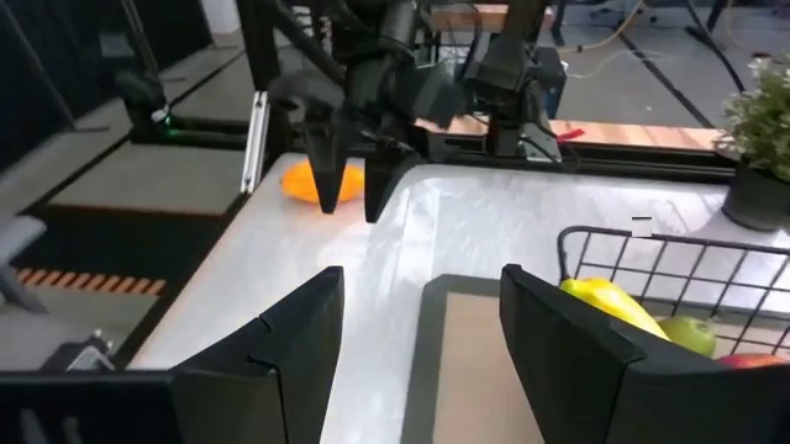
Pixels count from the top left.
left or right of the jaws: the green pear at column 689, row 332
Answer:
right
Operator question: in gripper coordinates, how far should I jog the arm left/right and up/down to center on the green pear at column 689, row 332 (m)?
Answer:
0.198 right / 0.118 down
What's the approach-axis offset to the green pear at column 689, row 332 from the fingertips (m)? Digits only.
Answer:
0.138
